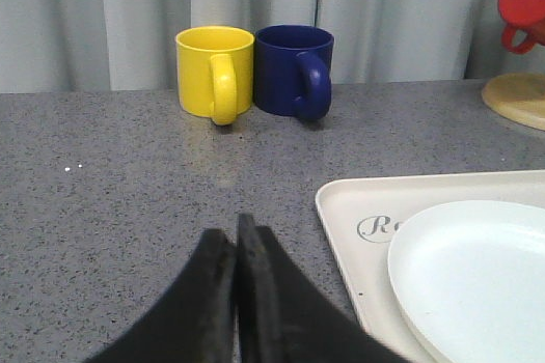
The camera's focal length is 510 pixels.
**Which side should I shove the white plate at <477, 267> from, left or right, so it slides out of the frame across the more distant side edge?**
right

**To look directly at the white plate at <477, 267>, should a person sharing the camera's viewpoint turn left or right?**
right

